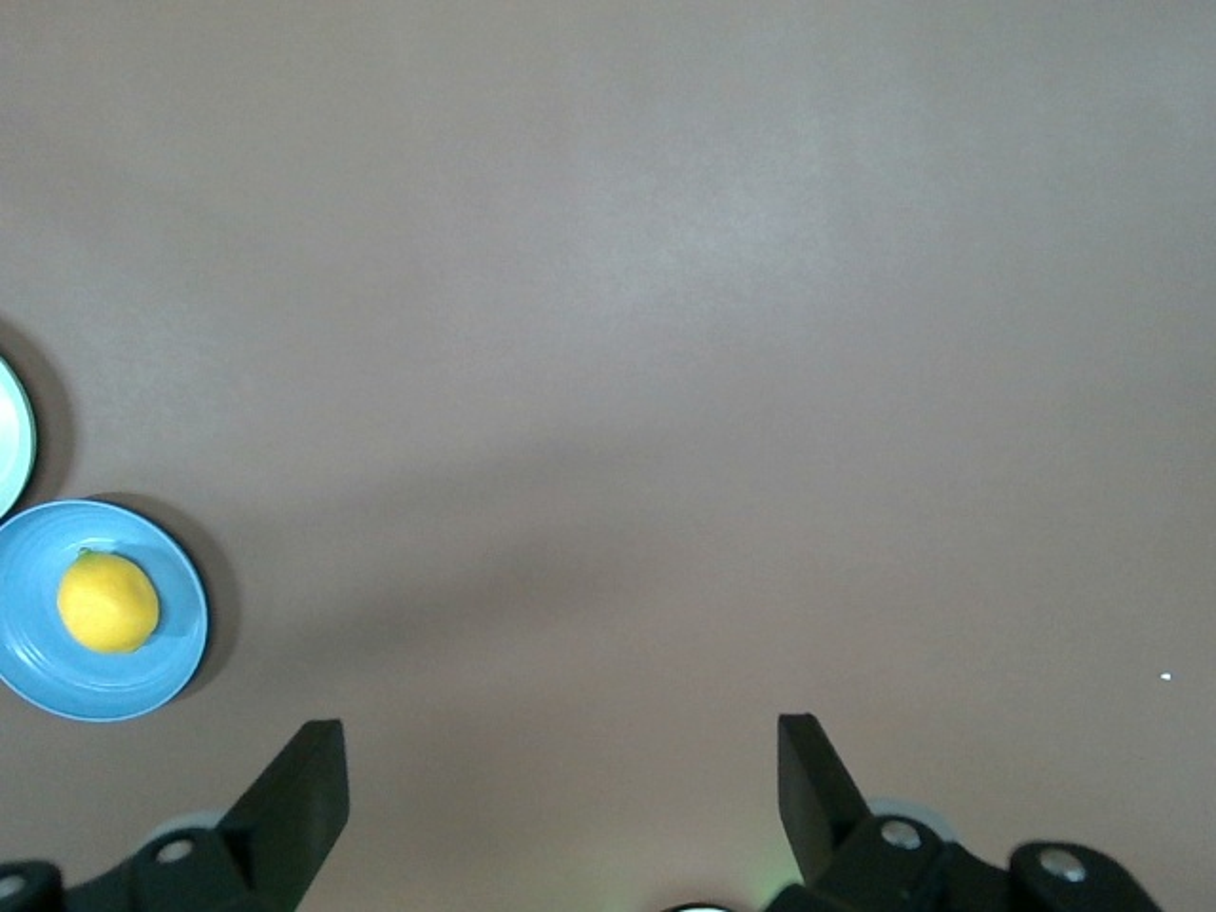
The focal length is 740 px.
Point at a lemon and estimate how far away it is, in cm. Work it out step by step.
Position in the image: (107, 597)
Edge pixels: (65, 572), (149, 634)
Span in pixels = √((149 - 65)² + (634 - 572)²) = 104 px
Real span ≈ 8.0 cm
Depth = focal length · real span / span in pixels = 740 · 8.0 / 104 = 56.9 cm
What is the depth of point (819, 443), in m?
0.622
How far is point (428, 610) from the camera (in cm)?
64.6
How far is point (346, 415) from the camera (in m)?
0.615
